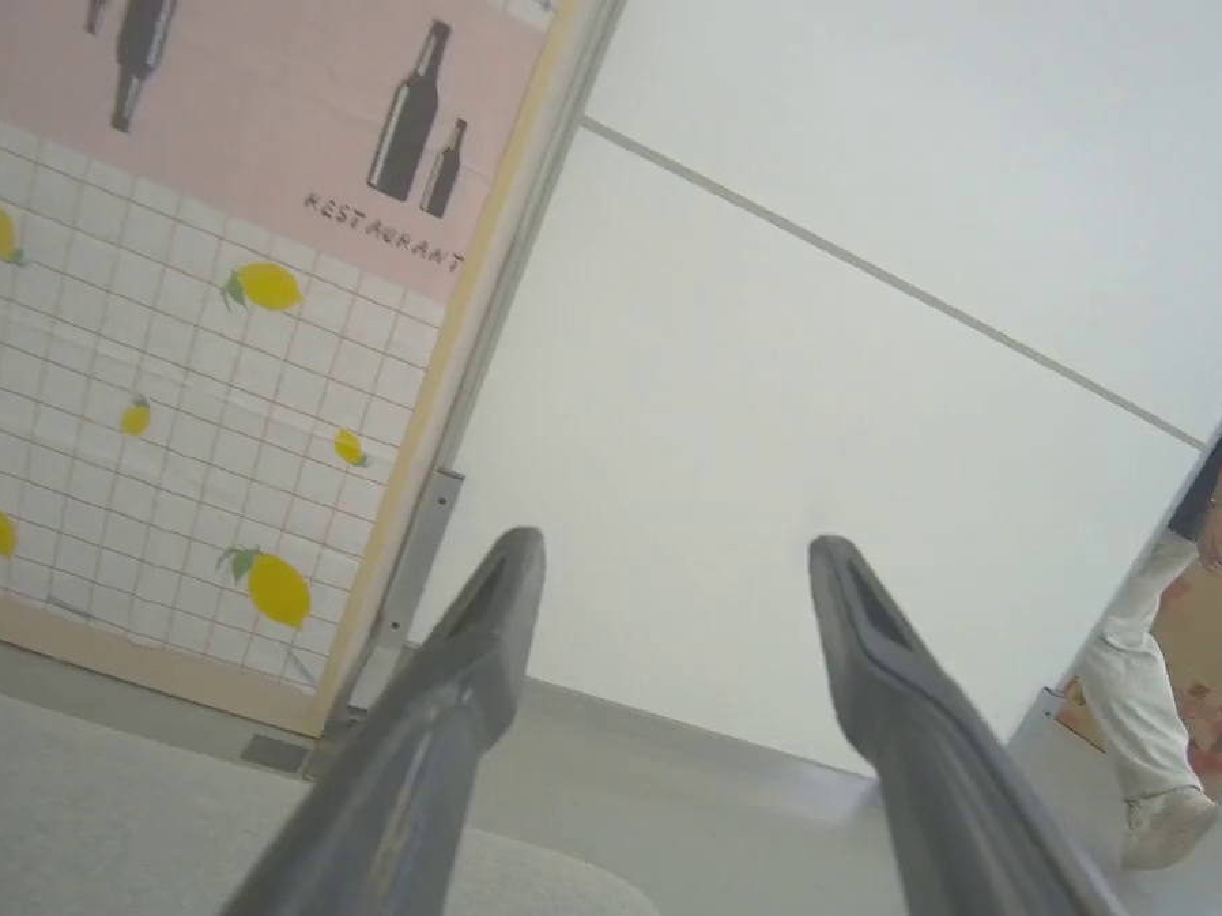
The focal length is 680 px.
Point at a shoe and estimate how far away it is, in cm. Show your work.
Pixel: (1173, 818)
Edges: (1128, 839), (1217, 816)
Span in the image = sqrt((1217 - 1128)^2 + (839 - 816)^2) = 92 px
Real span ≈ 19.5 cm
Depth = focal length * real span / span in the image = 680 * 19.5 / 92 = 144.1 cm
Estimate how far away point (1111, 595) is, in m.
1.208
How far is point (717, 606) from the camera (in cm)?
113.1
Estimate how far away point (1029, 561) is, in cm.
117.2
